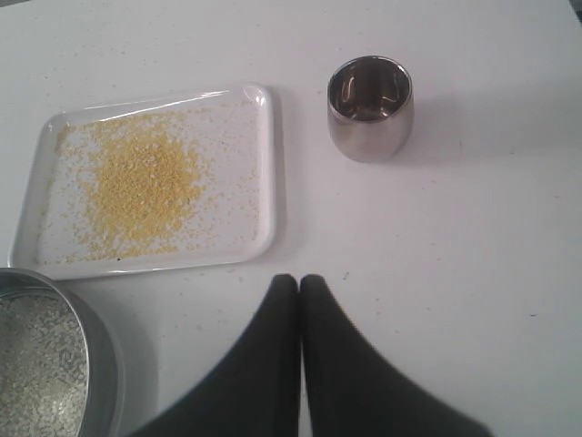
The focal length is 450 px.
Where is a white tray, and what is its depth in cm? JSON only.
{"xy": [264, 163], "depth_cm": 44.8}
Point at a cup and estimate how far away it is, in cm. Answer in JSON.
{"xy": [369, 106], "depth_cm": 42.7}
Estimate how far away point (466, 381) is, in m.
0.336
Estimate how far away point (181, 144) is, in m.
0.477
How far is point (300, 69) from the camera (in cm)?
49.6
